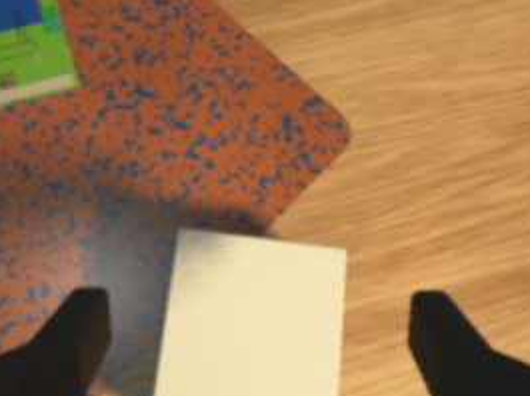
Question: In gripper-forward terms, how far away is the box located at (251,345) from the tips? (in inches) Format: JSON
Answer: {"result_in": 2.1}

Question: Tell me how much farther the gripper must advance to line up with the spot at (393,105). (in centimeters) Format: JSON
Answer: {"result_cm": 16.7}

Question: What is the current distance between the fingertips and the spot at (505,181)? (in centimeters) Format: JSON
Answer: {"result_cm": 18.9}

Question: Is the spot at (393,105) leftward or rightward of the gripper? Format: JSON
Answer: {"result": "right"}

